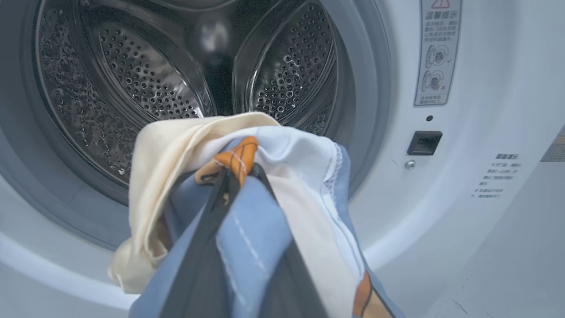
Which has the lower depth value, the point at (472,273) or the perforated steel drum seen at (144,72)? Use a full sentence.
Comparing the point at (472,273) with the perforated steel drum seen at (144,72), the nearer to the camera is the perforated steel drum seen at (144,72).
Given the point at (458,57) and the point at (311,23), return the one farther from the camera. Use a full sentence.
Of the point at (458,57) and the point at (311,23), the one with the larger depth is the point at (311,23).
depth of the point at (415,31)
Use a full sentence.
The z-distance from the camera to the point at (415,31) is 18.5 cm.
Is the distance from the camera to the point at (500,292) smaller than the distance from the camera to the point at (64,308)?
no
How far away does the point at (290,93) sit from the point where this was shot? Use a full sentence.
Measured from the camera, the point at (290,93) is 58.0 cm away.
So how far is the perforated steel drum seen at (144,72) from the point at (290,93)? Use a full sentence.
The real-world distance between the perforated steel drum seen at (144,72) and the point at (290,93) is approximately 30.1 cm.
